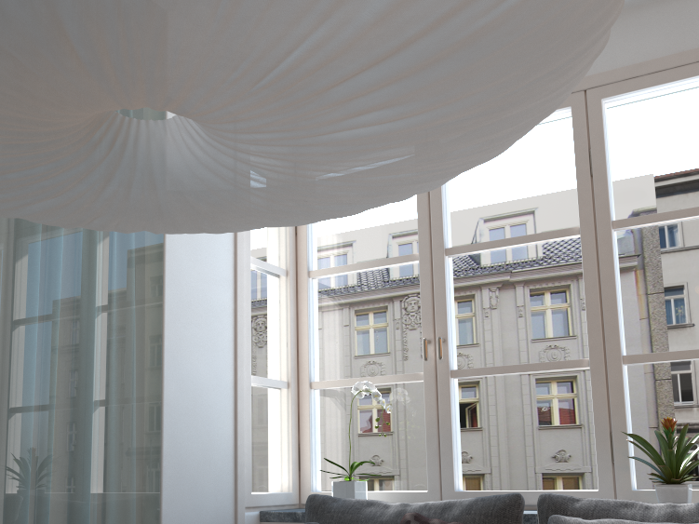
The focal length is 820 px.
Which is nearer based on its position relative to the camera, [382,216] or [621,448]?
[621,448]

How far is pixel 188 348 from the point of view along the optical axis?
314cm

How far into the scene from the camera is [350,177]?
1.43 m

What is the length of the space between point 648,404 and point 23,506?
2264 inches

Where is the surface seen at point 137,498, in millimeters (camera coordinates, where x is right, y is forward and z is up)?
(-738, 2765, -820)

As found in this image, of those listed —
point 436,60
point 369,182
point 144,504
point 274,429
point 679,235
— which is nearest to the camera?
point 436,60

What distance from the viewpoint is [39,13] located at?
3.05ft

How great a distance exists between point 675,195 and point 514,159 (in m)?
31.9

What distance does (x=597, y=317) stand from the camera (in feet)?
10.6

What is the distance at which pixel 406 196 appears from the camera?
1.72 m

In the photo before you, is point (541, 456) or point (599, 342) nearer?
point (599, 342)

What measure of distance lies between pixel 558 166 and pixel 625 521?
2785cm

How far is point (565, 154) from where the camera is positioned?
1145 inches

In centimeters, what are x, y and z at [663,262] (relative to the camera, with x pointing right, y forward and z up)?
(2118, 5734, -15)

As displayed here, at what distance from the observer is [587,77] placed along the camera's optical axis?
3467 millimetres

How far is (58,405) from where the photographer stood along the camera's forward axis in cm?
252

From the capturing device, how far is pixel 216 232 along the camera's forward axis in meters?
1.78

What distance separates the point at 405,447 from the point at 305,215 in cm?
6323

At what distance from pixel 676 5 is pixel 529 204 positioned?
5970cm

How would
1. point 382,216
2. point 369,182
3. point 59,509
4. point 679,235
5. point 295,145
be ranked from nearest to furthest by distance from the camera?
point 295,145
point 369,182
point 59,509
point 382,216
point 679,235

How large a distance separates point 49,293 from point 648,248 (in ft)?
191

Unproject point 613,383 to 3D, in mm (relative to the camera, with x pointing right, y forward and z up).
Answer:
(998, 3147, -463)

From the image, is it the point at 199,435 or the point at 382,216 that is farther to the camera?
the point at 382,216
